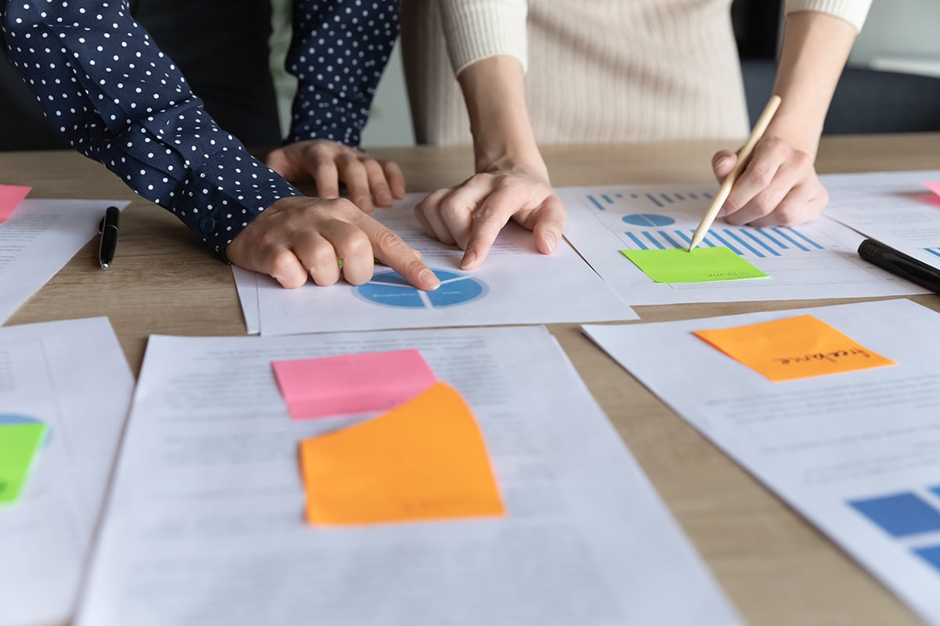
Q1. How wide is the black pen seen at (108, 236), for grasping purposes?
A1. 0.012 m.

Q2. How far does the green sticky note seen at (692, 264) extend at its longest?
A2. 0.087 m.

Q3. What's the real length of the orange sticky note seen at (401, 465), longest dimension?
A3. 0.080 m.

Q4. Which one is more distant from the lens: the black pen seen at (108, 236) or the orange sticky note seen at (401, 465)?
A4. The black pen.

Q5. What's the physical length of the pink sticky note seen at (352, 382)?
A5. 0.073 m.

